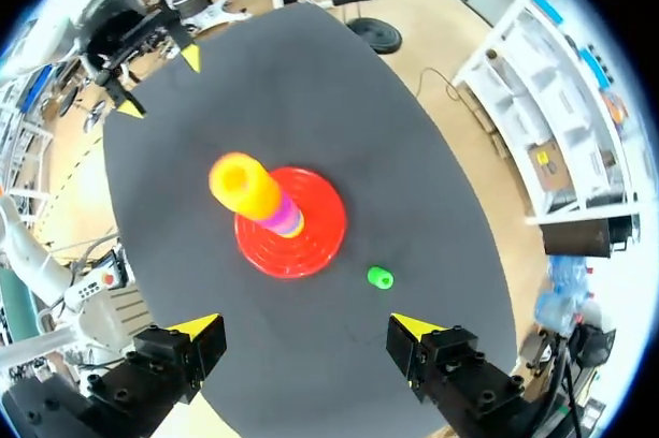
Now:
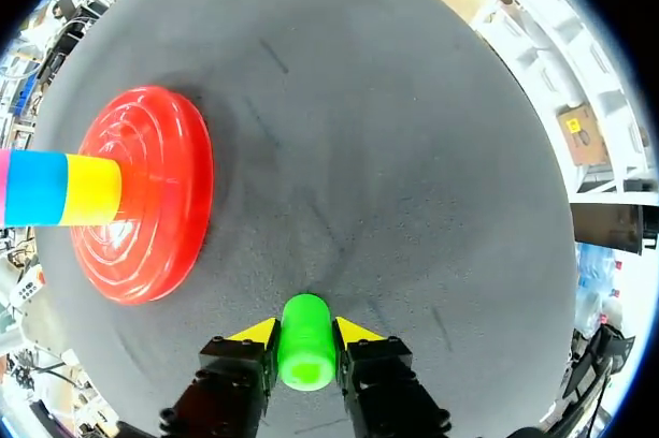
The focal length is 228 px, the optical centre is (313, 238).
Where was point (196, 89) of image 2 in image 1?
[333, 178]
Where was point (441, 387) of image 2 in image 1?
[434, 313]
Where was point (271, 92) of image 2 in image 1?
[370, 189]
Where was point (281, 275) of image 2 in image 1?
[374, 260]
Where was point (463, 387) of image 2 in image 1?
[445, 315]
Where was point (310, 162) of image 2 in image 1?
[384, 220]
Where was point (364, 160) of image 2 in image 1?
[402, 220]
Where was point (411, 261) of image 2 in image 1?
[417, 255]
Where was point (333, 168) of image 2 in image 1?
[392, 222]
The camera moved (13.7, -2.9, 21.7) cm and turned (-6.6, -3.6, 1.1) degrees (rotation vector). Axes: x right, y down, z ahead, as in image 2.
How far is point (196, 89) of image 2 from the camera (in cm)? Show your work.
Match in image 1: (333, 178)
Lens distortion: too large to triangulate
Estimated depth ≈ 12.3 cm
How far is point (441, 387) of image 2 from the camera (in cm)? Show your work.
Match in image 1: (434, 313)
Lens distortion: too large to triangulate
Estimated depth ≈ 13.0 cm
